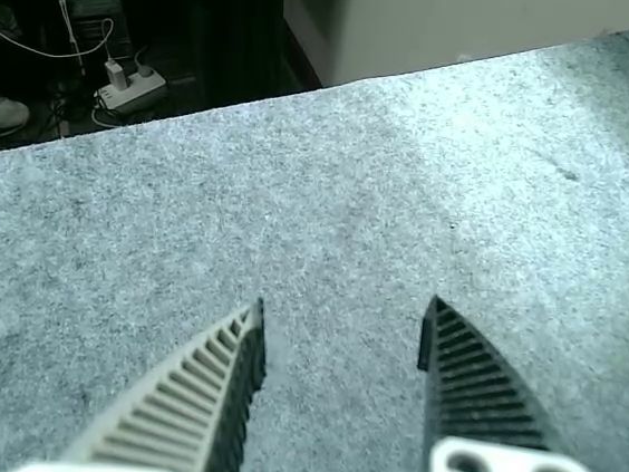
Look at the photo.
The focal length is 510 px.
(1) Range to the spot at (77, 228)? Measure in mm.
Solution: That's 243 millimetres.
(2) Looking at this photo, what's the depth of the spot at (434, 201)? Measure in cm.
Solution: I'd say 28.5 centimetres.
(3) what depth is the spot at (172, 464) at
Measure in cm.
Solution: It's roughly 7.9 centimetres from the lens.
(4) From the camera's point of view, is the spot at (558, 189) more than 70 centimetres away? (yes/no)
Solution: No
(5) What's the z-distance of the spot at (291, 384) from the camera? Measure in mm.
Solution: Around 223 millimetres.
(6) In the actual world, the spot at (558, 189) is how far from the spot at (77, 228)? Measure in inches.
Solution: Looks like 10.5 inches.
